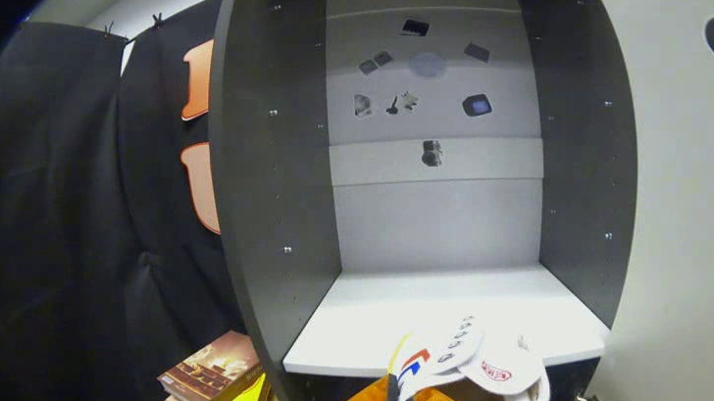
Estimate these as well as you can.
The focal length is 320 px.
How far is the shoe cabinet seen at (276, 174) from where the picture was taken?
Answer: approximately 326 millimeters
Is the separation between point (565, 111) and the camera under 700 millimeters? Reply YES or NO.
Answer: YES
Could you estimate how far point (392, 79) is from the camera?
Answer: approximately 505 millimeters
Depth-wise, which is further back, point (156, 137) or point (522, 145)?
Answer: point (156, 137)
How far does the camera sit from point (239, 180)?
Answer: approximately 257 millimeters
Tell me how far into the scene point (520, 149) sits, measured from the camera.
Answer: approximately 471 millimeters
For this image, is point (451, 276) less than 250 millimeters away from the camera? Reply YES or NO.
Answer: NO
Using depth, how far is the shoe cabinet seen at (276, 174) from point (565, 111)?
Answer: approximately 379 millimeters
